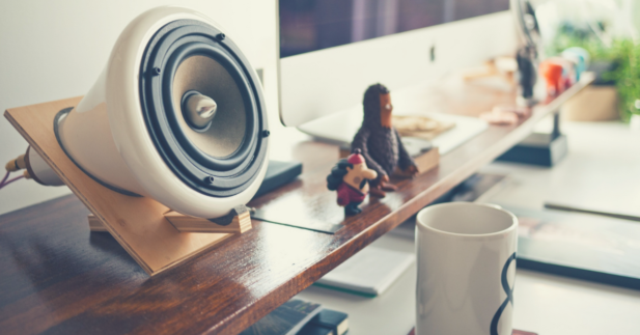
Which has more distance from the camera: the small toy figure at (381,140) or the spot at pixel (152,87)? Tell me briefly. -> It would be the small toy figure at (381,140).
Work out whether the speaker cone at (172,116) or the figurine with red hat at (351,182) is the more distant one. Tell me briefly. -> It would be the figurine with red hat.
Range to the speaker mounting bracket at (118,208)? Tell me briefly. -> I'd say 55.5 centimetres.
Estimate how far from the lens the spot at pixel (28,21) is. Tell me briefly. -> I'd say 68.0 centimetres.
